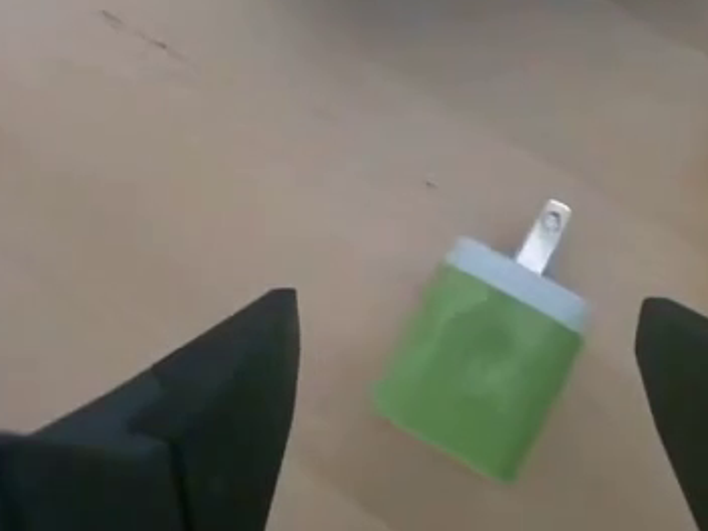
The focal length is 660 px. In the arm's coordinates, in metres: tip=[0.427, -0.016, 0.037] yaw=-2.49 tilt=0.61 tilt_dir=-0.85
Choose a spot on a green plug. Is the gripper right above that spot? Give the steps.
Green plug: pixel (487, 359)
Spot straight below the gripper: (483, 344)
Offset right in the picture ~ 0.000 m
Offset up in the picture ~ -0.003 m
Picture right, in the arm's axes = (cos(yaw), sin(yaw)) = (cos(-2.49), sin(-2.49)) = (-0.795, -0.606)
Picture up, in the arm's axes = (-sin(yaw), cos(yaw)) = (0.606, -0.795)
Move = offset right * picture right + offset up * picture up = 0.000 * (-0.795, -0.606) + (-0.003) * (0.606, -0.795) = (-0.002, 0.002) m
New position = tip + move = (0.427, -0.016) + (-0.002, 0.002) = (0.425, -0.014) m
Length of the move = sqrt((-0.002)**2 + 0.002**2) = 0.003 m
Lined up (within 0.02 m)? 0.003 < 0.02, so yes
